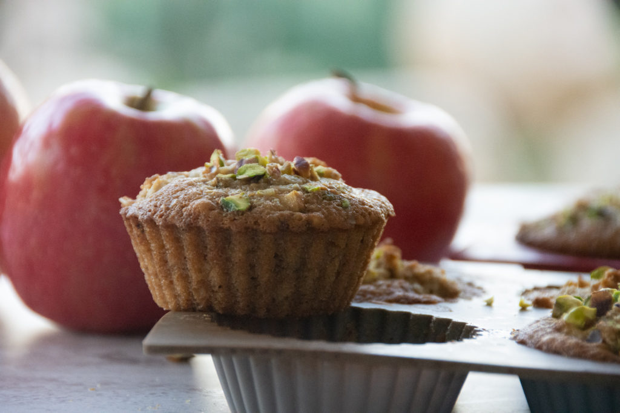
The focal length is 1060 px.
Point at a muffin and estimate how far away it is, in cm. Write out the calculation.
Position in the image: (254, 236)
Edges: (129, 236), (379, 236)
Span in pixels = 379 - 129 = 250 px
True span ~ 6.6 cm
Distance from the camera = focal length * true span / span in pixels = 1060 * 6.6 / 250 = 28.0 cm
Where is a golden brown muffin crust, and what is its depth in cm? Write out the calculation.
Position in the image: (262, 198)
Edges: (123, 198), (392, 207)
Span in pixels = sqrt((392 - 123)**2 + (207 - 198)**2) = 269 px
True span ~ 7.1 cm
Distance from the camera = focal length * true span / span in pixels = 1060 * 7.1 / 269 = 28.0 cm
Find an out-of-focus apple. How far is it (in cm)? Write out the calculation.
Position in the image: (379, 153)
Edges: (284, 94), (462, 207)
Span in pixels = sqrt((462 - 284)**2 + (207 - 94)**2) = 211 px
True span ~ 8.1 cm
Distance from the camera = focal length * true span / span in pixels = 1060 * 8.1 / 211 = 40.7 cm
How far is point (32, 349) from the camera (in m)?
0.337
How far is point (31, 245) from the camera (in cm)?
33.9
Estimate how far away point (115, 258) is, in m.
0.336
